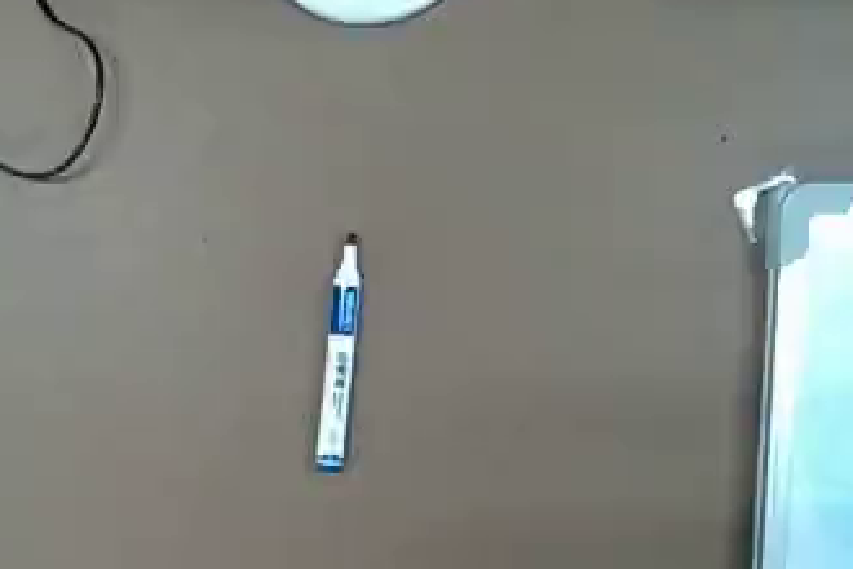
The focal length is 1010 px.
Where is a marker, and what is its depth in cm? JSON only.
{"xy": [347, 283], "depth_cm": 57.3}
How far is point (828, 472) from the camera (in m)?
0.570
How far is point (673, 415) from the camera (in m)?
0.579
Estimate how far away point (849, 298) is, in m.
0.559
